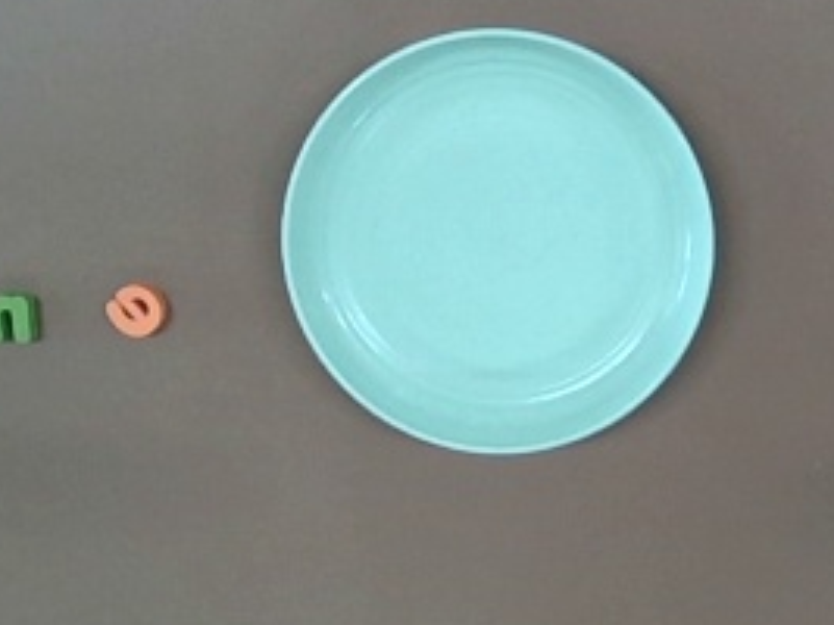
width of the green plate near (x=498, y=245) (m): 0.200
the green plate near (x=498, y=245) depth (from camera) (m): 0.576
